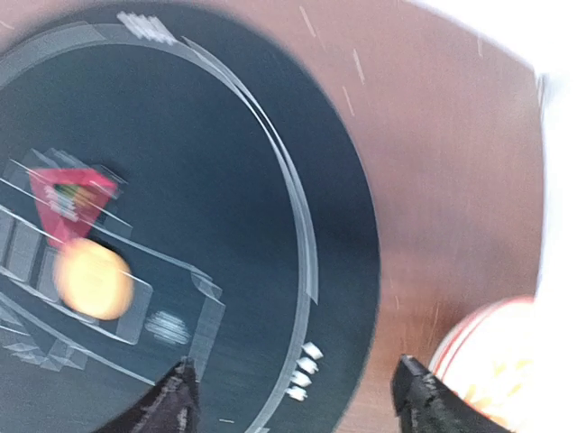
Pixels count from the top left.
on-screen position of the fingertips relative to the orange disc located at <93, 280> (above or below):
Below
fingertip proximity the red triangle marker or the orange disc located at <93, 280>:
The orange disc
